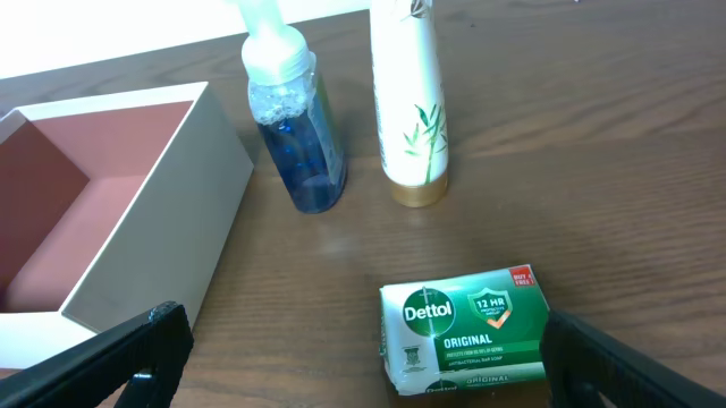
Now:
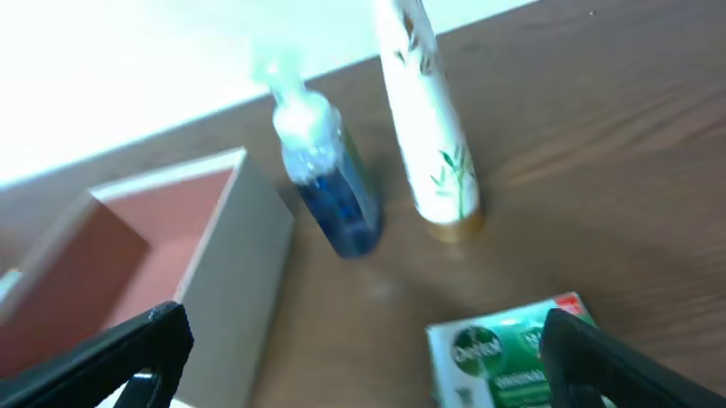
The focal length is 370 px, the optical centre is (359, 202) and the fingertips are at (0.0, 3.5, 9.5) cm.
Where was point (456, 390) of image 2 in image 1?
[403, 348]
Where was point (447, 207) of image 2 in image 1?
[415, 169]
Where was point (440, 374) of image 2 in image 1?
[390, 332]
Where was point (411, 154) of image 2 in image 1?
[387, 106]
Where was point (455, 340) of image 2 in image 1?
[409, 301]
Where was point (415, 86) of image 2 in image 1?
[403, 29]
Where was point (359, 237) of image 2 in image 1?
[320, 191]
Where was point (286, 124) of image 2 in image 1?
[255, 56]
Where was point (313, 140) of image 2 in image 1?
[283, 78]
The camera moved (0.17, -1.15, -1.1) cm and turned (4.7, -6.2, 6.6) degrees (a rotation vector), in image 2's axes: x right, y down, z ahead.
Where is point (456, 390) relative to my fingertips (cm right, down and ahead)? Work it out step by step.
Match in image 1: (403, 348)
Lens distortion: small, but the shift is too small to rely on once the turn is undone
Depth ≈ 19.0 cm
Right of the camera = (x - centre x) * depth / focal length = (456 - 359) * 19.0 / 370 = 5.0 cm
Down from the camera = (y - centre y) * depth / focal length = (390 - 202) * 19.0 / 370 = 9.7 cm
From the fingertips = (right, down, depth) - fingertips = (5.0, 9.7, 19.0) - (0.0, 3.5, 9.5) = (5.0, 6.2, 9.5) cm
Between the fingers? no
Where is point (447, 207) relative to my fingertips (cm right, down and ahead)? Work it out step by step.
Match in image 1: (415, 169)
Lens distortion: small
Corrected for the turn = (415, 169) rotated by (-4.7, 6.2, -6.6) degrees = (454, 190)
Parallax in y = 190 - 207 = -17 px
Pixels from centre = 190 - 202 = -12 px
Depth = (focal length * move down - pixels from centre * move ahead) / parallax = (370 * (-1.15) - (-12) * (-1.1)) / (-17) = (-425.5 - 13.2) / (-17) = -438.7 / (-17) = 25.8 cm
Right of the camera = (x - centre x) * depth / focal length = (447 - 359) * 25.8 / 370 = 6.1 cm
Down from the camera = (y - centre y) * depth / focal length = (207 - 202) * 25.8 / 370 = 0.3 cm
From the fingertips = (right, down, depth) - fingertips = (6.1, 0.3, 25.8) - (0.0, 3.5, 9.5) = (6.1, -3.2, 16.3) cm
Between the fingers? no
